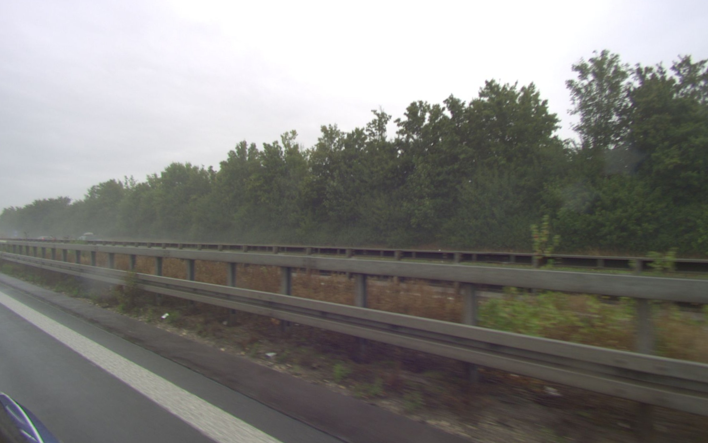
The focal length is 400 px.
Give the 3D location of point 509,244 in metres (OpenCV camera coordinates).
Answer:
(10.78, 1.53, 27.99)

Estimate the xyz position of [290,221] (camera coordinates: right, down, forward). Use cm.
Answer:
(-700, -2, 4414)

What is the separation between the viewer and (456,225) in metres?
31.3

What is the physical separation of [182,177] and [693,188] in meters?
62.6

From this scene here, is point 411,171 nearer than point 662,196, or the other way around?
point 662,196

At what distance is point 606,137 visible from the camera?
2699 cm

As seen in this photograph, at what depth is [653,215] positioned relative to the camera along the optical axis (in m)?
23.1

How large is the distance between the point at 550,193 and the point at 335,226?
783 inches

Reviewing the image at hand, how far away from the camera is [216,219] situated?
173 feet

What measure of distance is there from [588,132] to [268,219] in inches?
1350

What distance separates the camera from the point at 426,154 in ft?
118

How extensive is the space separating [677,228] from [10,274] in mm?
31944

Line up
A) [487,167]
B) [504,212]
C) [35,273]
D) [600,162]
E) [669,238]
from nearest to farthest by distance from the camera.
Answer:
1. [35,273]
2. [669,238]
3. [600,162]
4. [504,212]
5. [487,167]

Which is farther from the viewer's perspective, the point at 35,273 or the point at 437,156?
the point at 437,156

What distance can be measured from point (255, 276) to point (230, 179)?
47409 mm

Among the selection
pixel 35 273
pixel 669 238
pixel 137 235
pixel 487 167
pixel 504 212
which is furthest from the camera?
pixel 137 235

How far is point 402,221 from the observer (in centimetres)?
3384

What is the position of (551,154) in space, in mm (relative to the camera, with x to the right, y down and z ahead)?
(13107, -4320, 26938)

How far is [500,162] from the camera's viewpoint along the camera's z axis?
2970 centimetres

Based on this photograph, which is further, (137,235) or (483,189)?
(137,235)

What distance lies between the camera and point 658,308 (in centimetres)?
275

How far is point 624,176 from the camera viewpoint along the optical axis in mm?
24559

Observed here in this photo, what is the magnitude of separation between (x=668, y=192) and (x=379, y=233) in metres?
20.2
